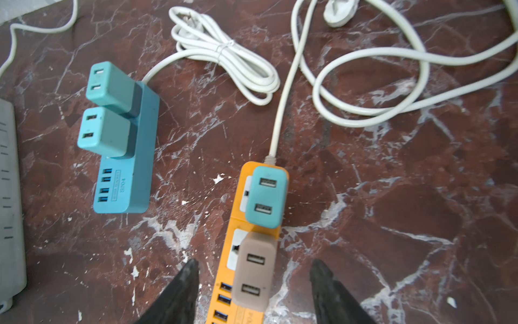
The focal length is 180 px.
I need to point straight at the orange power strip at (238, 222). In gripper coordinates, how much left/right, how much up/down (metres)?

0.015 metres left; 0.039 metres down

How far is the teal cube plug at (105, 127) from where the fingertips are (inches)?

7.6 inches

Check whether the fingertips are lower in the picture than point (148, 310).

no

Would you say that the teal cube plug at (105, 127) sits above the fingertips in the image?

yes

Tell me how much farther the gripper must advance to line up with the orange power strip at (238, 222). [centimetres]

7.3 centimetres

